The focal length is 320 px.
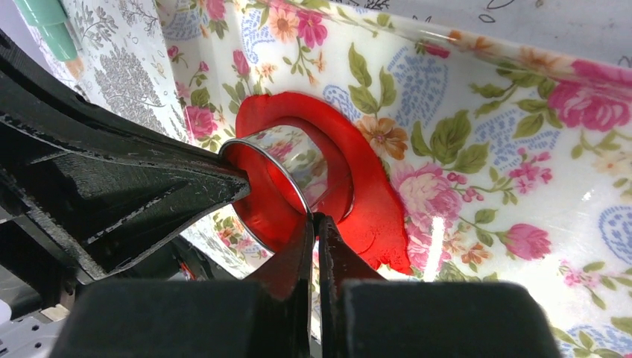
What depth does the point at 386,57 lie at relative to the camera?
0.350 feet

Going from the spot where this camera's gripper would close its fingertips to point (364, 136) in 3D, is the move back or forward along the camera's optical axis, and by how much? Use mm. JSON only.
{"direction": "back", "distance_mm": 19}

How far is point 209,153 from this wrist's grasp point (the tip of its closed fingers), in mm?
69

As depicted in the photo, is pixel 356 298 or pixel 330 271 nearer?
pixel 356 298

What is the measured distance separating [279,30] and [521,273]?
13.1cm

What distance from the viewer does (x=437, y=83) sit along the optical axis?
10.0 centimetres

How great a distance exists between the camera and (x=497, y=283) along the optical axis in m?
0.034

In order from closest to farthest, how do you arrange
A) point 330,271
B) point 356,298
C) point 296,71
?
point 356,298
point 330,271
point 296,71

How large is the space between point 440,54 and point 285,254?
7.6cm

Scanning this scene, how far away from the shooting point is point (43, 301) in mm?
122

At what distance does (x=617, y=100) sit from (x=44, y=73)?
192 millimetres

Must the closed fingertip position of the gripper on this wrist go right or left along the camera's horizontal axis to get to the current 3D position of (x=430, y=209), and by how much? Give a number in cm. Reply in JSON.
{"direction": "right", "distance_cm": 4.5}

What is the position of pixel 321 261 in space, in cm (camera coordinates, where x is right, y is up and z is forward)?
(0.1, -2.2, 9.1)

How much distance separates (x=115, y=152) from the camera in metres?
0.126

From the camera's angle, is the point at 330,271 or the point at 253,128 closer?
the point at 330,271

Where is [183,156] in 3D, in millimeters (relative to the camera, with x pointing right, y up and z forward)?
(-65, 12, 153)

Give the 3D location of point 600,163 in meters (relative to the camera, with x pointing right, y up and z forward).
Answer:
(0.073, 0.005, 0.083)

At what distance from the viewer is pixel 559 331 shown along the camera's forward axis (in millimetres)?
117

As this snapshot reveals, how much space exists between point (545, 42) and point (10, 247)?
186 mm

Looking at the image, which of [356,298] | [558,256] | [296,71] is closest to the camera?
[356,298]

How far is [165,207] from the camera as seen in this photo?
0.156 meters

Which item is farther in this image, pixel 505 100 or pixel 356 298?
pixel 505 100

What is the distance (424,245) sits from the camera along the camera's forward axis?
0.139m

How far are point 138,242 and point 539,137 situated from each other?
16.6 cm

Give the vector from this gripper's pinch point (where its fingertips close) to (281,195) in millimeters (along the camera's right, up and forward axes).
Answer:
(-21, 11, 38)

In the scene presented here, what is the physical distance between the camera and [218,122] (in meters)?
0.202

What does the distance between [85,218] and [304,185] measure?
94mm
